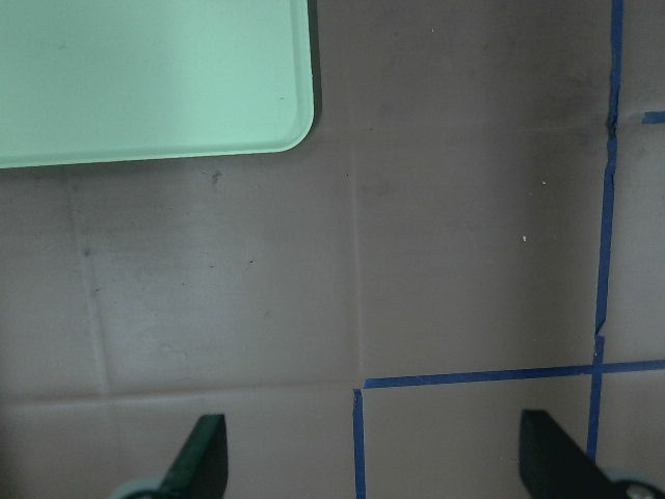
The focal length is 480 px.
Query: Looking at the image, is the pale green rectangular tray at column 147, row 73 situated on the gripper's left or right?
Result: left
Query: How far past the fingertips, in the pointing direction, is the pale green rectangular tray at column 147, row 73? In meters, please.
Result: 0.266m
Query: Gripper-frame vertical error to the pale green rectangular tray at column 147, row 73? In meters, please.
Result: up 0.184m
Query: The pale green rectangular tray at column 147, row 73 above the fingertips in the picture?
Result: yes
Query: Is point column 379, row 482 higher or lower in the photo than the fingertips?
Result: lower
